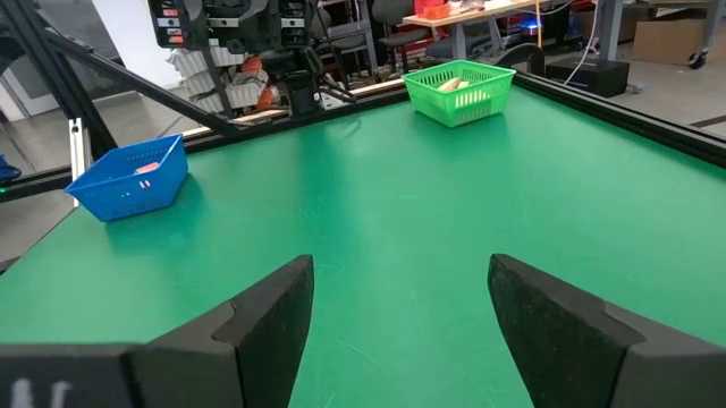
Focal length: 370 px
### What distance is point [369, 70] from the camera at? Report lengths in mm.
3305

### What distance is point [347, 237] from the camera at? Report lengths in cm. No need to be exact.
34

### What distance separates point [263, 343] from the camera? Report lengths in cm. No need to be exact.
7

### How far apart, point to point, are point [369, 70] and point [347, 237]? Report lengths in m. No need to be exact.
3.22

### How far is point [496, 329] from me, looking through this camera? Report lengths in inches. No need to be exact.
9

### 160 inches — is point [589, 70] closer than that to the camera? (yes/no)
Yes.

